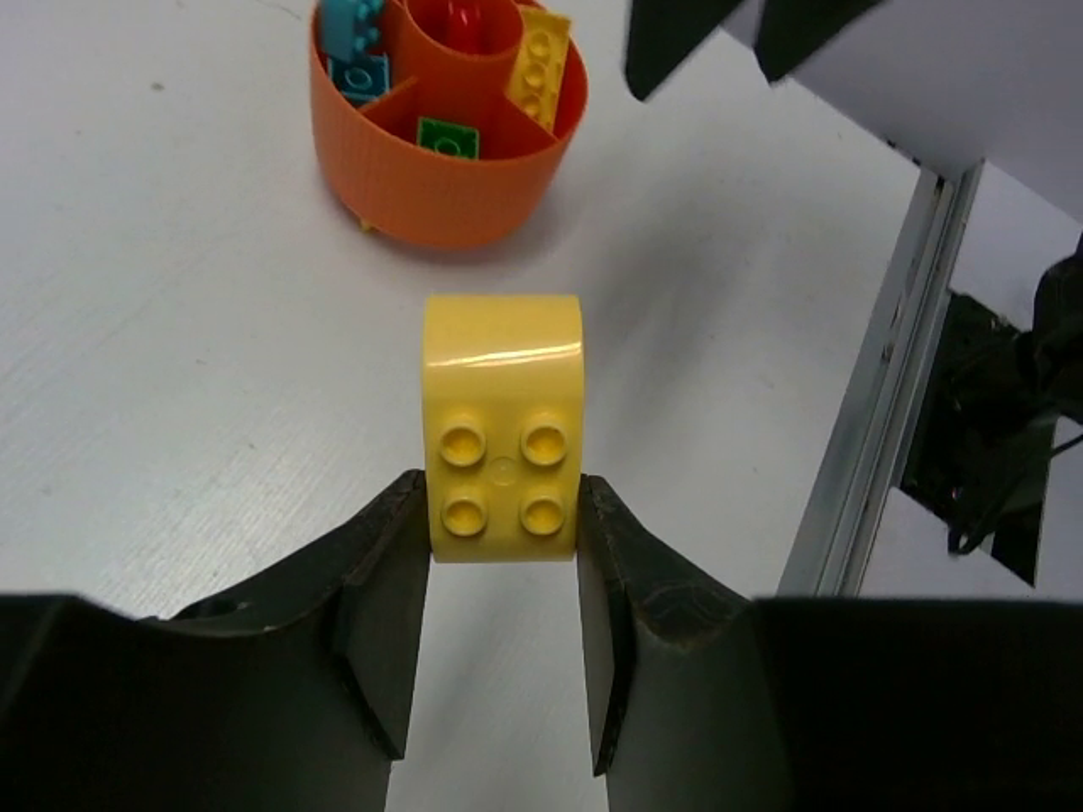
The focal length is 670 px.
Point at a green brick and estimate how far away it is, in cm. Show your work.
Pixel: (442, 136)
Endpoints: (418, 132), (478, 145)
Size in pixels = sqrt((478 - 418)^2 + (145 - 132)^2) = 61 px
Real size: about 3.2 cm
Depth = focal length * real size / size in pixels = 670 * 3.2 / 61 = 35.1 cm
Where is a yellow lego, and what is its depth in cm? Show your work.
Pixel: (501, 356)
Endpoints: (503, 296), (503, 560)
Size in pixels = 560 - 296 = 264 px
Real size: about 5.4 cm
Depth = focal length * real size / size in pixels = 670 * 5.4 / 264 = 13.7 cm
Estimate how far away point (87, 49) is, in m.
0.397
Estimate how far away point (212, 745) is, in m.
0.054
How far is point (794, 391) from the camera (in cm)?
45.5
